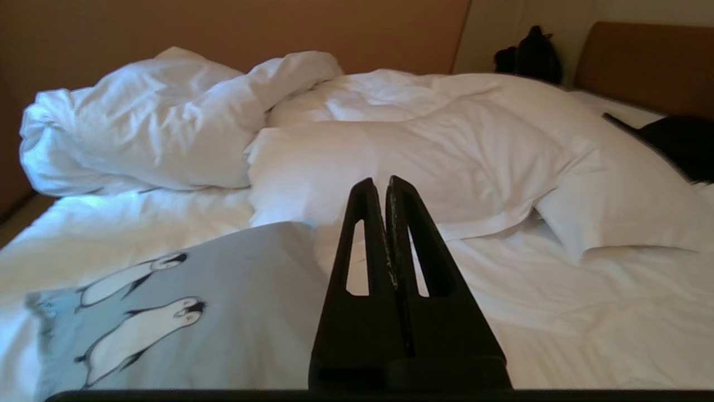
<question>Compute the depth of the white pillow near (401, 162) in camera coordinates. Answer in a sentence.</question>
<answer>The white pillow near (401, 162) sits about 73.3 centimeters away.</answer>
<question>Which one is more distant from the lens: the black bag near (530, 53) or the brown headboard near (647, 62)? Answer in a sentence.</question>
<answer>The black bag, it's more distant.</answer>
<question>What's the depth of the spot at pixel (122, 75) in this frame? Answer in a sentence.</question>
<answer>That's 86.2 centimeters.</answer>
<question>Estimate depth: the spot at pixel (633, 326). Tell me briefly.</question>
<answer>Close to 57.4 centimeters.</answer>
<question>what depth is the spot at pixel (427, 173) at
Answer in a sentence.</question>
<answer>It's about 73.8 centimeters away.</answer>
